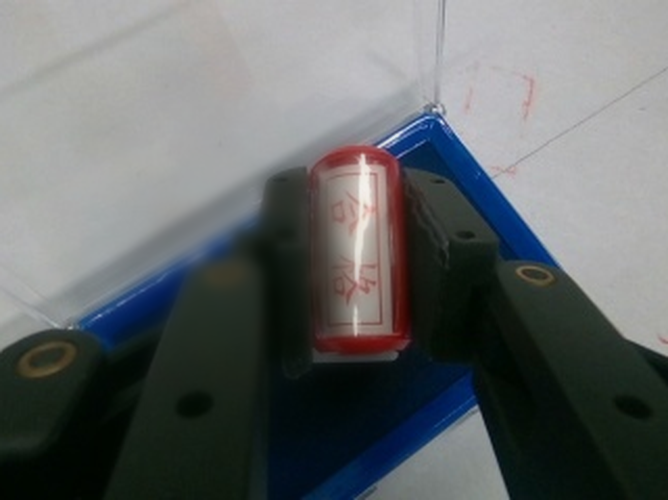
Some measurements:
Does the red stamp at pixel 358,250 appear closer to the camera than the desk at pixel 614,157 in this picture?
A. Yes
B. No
A
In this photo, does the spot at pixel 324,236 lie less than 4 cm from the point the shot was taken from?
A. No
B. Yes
A
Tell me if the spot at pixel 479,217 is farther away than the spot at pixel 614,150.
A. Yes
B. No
B
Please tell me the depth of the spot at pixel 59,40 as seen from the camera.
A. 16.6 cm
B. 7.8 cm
A
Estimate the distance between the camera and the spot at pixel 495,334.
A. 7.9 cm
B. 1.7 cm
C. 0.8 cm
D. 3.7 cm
A
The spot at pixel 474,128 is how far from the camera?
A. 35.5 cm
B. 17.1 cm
B
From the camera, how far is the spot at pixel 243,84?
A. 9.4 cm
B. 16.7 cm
B
